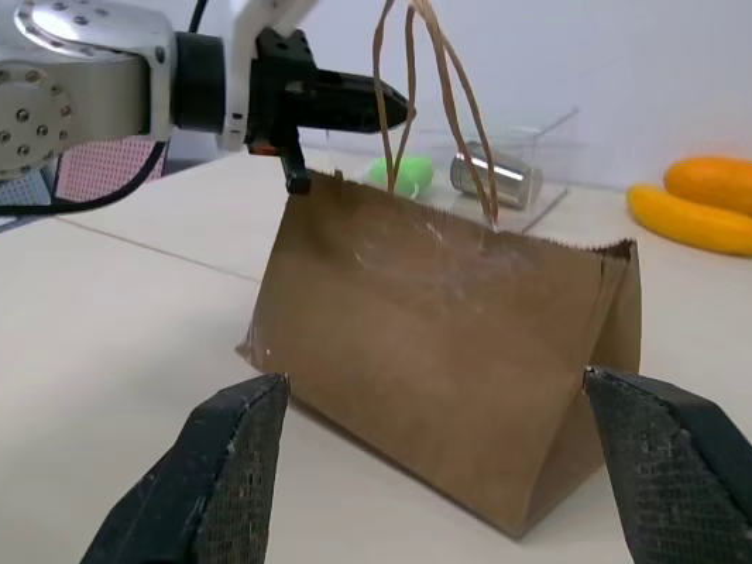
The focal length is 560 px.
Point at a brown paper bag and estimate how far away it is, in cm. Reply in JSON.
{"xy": [443, 372], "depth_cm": 27.2}
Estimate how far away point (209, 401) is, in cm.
8.3
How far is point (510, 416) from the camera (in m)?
0.252
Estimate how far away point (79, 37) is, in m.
0.249
